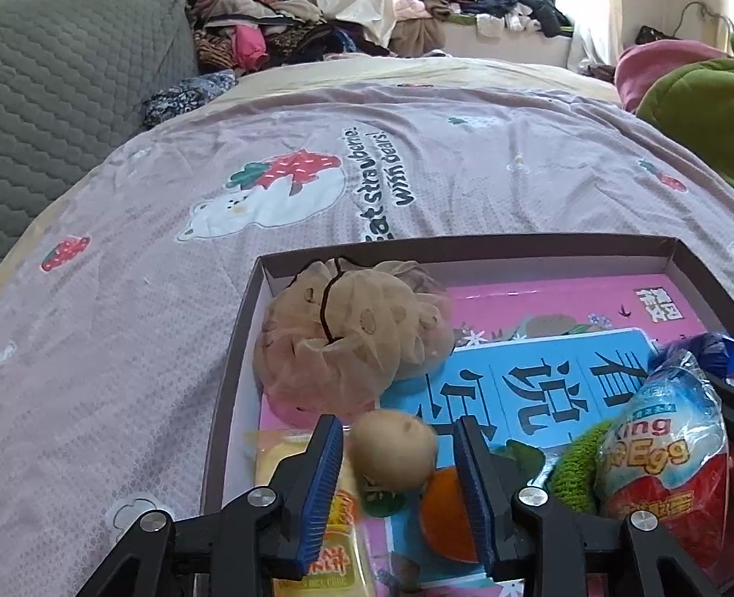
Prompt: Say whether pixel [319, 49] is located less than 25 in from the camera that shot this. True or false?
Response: false

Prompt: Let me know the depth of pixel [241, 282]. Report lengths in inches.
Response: 9.6 in

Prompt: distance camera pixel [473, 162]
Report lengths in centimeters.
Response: 35.7 cm

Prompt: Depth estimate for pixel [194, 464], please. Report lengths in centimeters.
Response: 15.1 cm

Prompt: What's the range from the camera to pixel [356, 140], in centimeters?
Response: 41.7 cm

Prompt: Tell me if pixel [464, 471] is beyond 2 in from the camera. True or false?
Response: true

